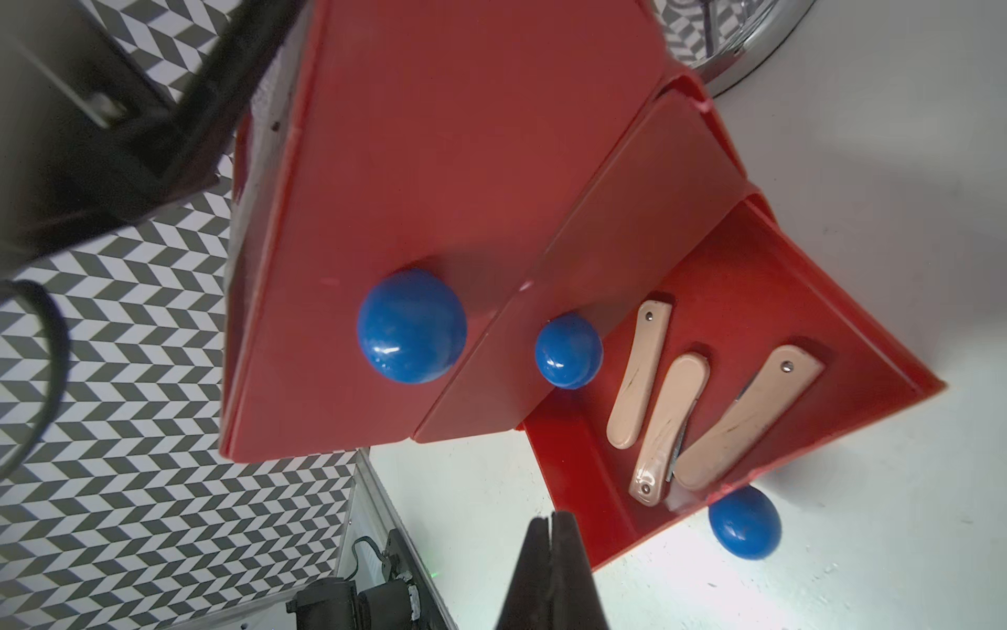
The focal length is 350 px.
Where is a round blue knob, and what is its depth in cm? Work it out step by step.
Pixel: (410, 320)
Endpoints: (373, 289), (451, 366)
Size in the image = sqrt((451 - 373)^2 + (366 - 289)^2) = 110 px
Actual size ≈ 3.1 cm
Depth = focal length * actual size / size in the image = 350 * 3.1 / 110 = 9.9 cm
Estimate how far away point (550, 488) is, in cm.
21.2
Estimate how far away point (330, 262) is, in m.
0.095
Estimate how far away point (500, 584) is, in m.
0.323
